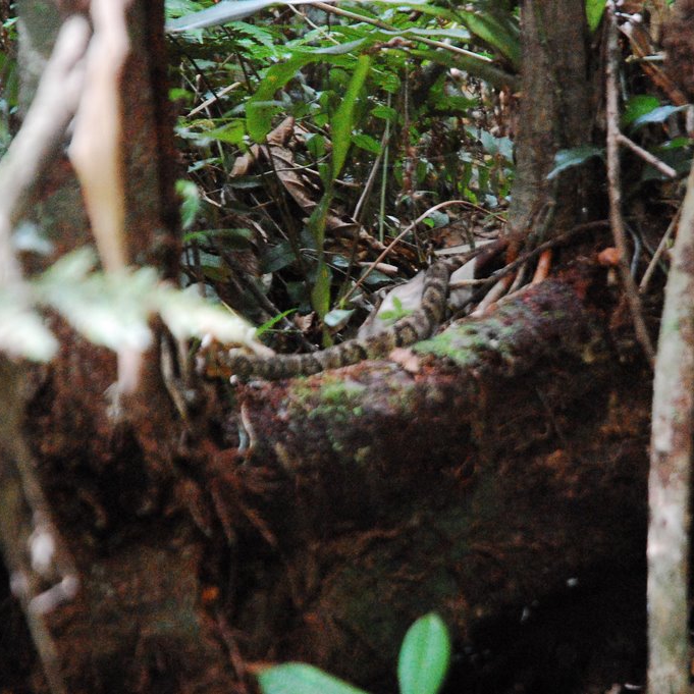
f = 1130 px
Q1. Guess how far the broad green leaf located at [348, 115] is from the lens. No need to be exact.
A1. 44in

